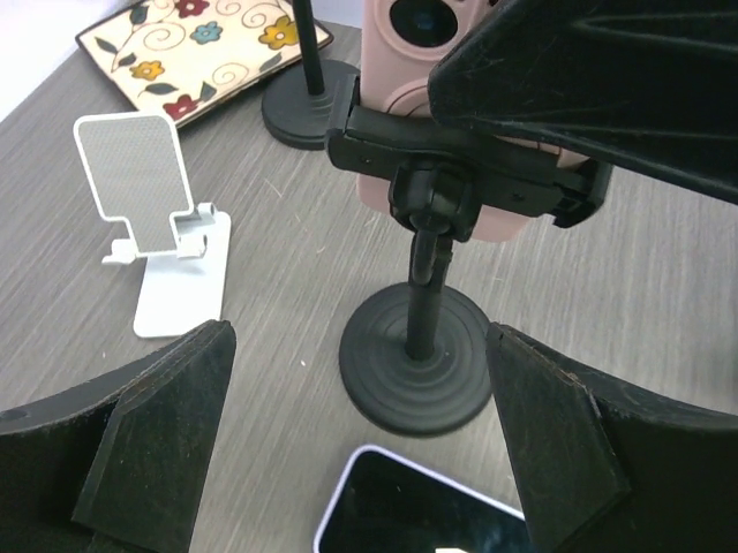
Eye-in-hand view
Seen from the camera, pixel x=156, y=232 lies at a depth of 309 mm.
The z-distance from the camera to pixel x=271, y=61 is 455 mm.
The depth of the phone stand at x=418, y=369 is 300 mm.
Pixel x=665, y=144 has a depth from the camera of 84 mm.
Pixel x=329, y=96 lies at roughly 421 mm from the camera.
